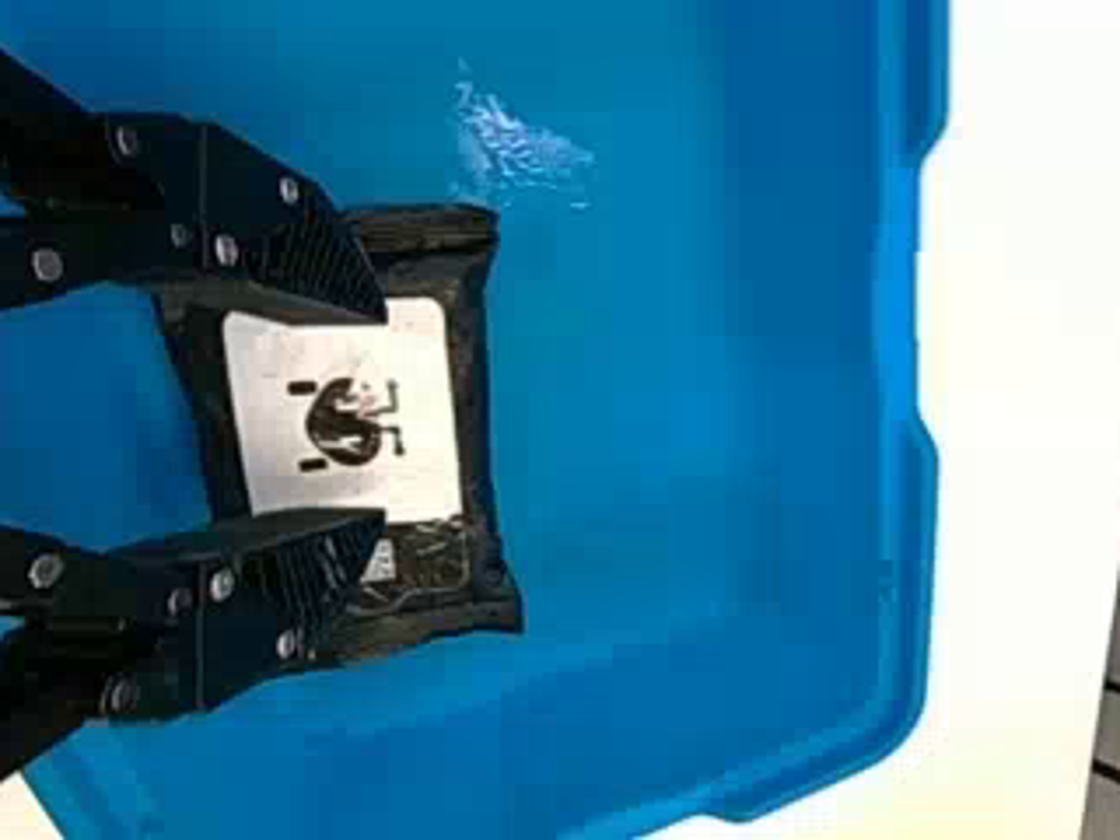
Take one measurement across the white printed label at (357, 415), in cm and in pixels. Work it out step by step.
True size ≈ 5.6 cm
Edges: (241, 428), (450, 406)
Size in pixels = √((450 - 241)² + (428 - 406)²) = 210 px
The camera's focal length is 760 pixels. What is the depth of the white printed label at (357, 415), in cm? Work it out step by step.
Depth = focal length · true size / size in pixels = 760 · 5.6 / 210 = 20.3 cm
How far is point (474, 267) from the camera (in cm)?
21.8
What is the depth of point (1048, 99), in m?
0.288
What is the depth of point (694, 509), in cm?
29.2
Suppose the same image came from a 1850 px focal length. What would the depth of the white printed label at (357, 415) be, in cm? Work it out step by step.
Depth = focal length · true size / size in pixels = 1850 · 5.6 / 210 = 49.3 cm
